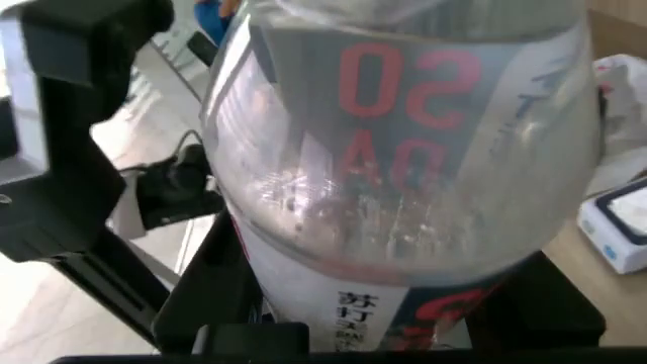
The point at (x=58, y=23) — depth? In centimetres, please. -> ~12.9 centimeters
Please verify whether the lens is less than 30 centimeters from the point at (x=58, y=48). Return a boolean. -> true
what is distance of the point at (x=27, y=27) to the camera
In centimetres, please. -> ~12.7 centimeters
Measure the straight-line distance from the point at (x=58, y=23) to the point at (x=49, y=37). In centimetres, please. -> ~0.7 centimeters
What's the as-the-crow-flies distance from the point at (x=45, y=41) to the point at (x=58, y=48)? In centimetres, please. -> ~0.4 centimeters
